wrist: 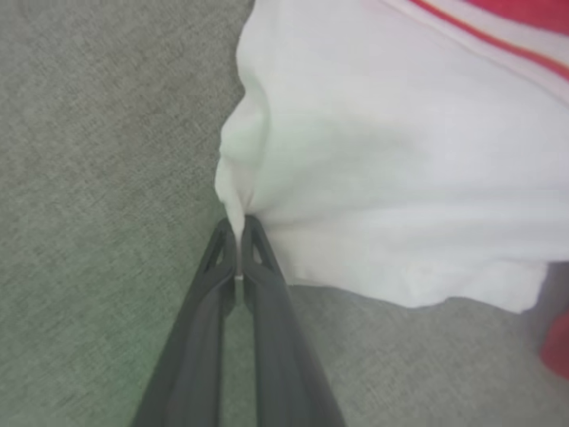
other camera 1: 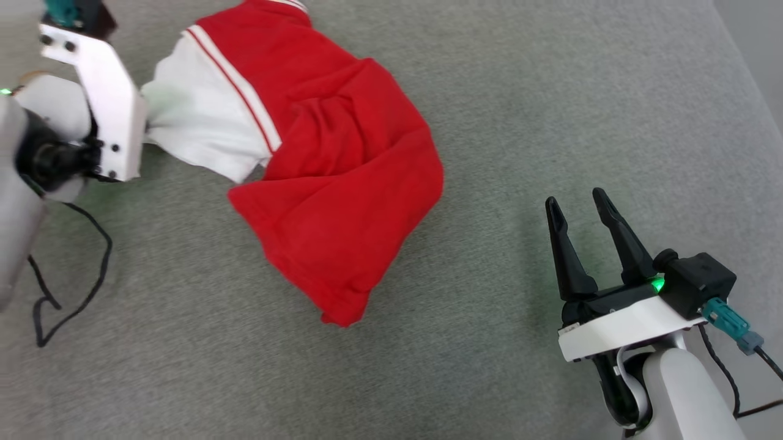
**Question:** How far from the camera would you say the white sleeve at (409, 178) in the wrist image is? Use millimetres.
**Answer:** 110 mm

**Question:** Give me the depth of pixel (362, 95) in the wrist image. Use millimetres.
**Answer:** 105 mm

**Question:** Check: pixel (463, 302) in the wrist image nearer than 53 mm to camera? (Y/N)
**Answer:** N

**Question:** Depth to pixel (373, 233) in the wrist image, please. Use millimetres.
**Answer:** 112 mm

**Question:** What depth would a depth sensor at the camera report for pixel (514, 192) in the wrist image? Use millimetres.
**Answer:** 117 mm

